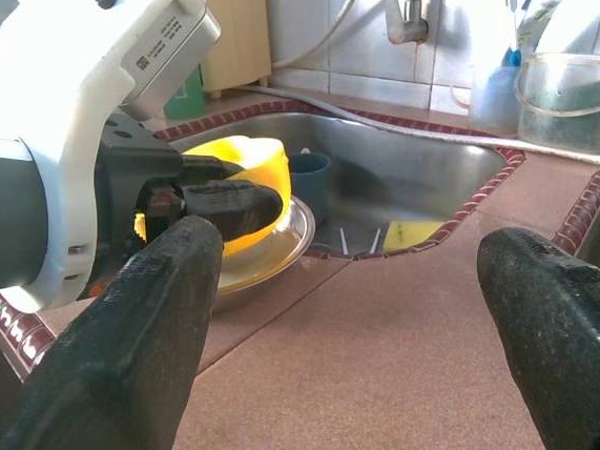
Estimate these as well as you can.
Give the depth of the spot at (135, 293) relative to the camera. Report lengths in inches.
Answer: 2.5 in
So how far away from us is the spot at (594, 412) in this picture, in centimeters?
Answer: 6.0 cm
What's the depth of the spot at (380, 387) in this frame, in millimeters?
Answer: 195 mm
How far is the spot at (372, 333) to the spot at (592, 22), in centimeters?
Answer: 47.4 cm
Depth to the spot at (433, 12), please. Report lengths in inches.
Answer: 22.5 in
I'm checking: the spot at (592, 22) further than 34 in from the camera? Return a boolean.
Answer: false
